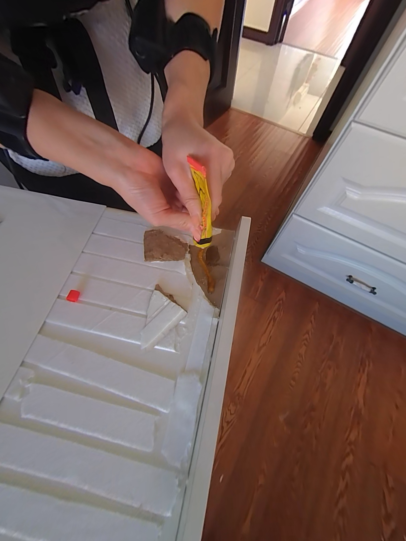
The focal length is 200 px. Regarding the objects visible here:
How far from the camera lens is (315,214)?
2.305ft

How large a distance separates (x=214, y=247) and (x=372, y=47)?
5.571 ft

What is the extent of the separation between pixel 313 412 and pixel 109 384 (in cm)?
94.0

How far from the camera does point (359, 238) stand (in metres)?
0.68

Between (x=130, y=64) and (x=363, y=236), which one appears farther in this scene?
(x=363, y=236)

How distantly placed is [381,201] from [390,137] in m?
0.17

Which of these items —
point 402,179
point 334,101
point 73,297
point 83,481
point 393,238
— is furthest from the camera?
point 334,101

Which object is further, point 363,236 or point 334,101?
point 334,101

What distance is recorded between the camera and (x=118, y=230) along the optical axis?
294 millimetres

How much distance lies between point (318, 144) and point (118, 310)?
6.130 ft

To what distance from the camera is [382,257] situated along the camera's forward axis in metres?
0.68

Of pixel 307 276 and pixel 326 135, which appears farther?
pixel 326 135

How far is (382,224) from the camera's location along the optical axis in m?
0.61

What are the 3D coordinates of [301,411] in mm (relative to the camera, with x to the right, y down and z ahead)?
(402, 576, 822)

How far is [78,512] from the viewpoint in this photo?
174 mm

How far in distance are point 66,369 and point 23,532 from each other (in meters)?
0.12

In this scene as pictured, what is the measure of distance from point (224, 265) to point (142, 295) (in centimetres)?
11.6

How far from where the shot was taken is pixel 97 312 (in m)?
0.24

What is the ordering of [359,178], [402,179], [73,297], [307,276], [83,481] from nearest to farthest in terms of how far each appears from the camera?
[83,481] < [73,297] < [402,179] < [359,178] < [307,276]

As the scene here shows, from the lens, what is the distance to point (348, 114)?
1247mm

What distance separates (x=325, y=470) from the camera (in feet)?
2.46

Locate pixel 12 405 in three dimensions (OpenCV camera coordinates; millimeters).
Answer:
(-192, 136, 203)

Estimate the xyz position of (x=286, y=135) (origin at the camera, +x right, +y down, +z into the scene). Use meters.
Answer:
(0.652, -1.059, 1.582)
